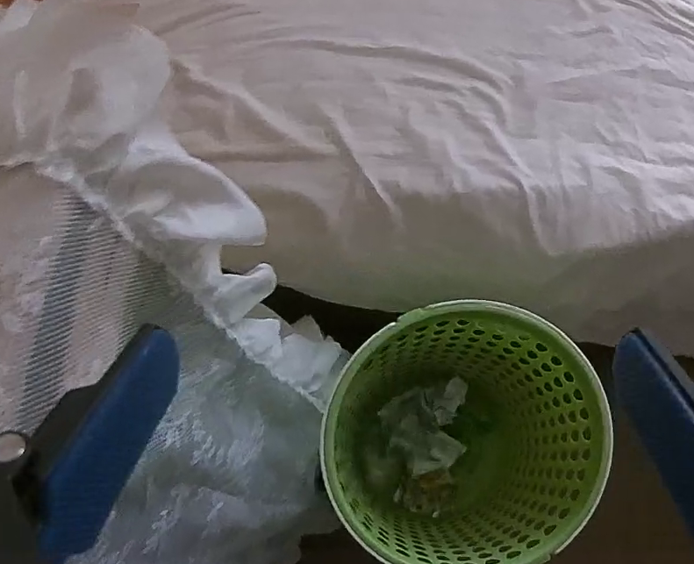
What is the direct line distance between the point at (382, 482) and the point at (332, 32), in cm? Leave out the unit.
58.9
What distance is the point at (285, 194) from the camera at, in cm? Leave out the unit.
57.0
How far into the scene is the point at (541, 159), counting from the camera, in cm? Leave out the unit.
57.7
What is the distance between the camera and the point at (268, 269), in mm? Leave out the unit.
427
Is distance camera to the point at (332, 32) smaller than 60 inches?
yes
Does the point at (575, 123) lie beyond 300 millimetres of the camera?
yes
